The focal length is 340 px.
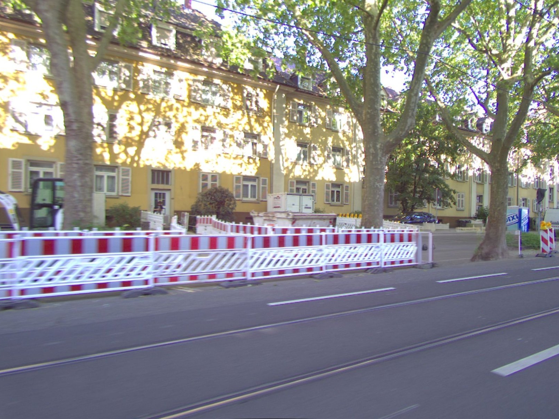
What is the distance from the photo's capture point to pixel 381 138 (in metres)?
14.0

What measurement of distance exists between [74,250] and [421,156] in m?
26.4

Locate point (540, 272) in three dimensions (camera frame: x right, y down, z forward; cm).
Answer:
(692, 161, 920)

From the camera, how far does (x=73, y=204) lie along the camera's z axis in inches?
341

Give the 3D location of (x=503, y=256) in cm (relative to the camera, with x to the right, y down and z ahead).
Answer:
(827, 166, 1282)

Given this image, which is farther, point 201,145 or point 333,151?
point 333,151

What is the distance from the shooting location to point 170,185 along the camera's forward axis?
21086 mm

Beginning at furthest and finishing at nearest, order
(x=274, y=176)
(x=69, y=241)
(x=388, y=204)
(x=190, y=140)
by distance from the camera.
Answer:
(x=388, y=204), (x=274, y=176), (x=190, y=140), (x=69, y=241)

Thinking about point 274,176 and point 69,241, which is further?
point 274,176

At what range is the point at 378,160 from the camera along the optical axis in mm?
14096

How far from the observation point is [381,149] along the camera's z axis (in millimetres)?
14067

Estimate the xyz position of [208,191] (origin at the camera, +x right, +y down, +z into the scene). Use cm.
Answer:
(-417, -104, 2023)

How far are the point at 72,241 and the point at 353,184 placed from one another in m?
25.6

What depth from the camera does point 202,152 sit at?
72.8 feet

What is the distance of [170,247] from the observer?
267 inches

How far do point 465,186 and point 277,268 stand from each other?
36.8 metres

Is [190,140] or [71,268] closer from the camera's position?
[71,268]

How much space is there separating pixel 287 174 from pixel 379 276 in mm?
18429

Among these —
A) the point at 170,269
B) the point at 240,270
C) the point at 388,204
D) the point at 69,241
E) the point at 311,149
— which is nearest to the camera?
the point at 69,241

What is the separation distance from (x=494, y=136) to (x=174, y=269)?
1959cm

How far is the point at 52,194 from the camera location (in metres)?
10.9

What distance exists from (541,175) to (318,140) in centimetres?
3779

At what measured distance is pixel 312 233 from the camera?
27.7ft
